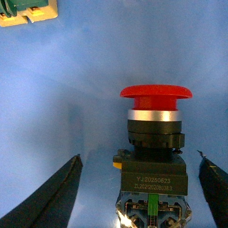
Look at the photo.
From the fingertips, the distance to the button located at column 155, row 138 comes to 17 mm.
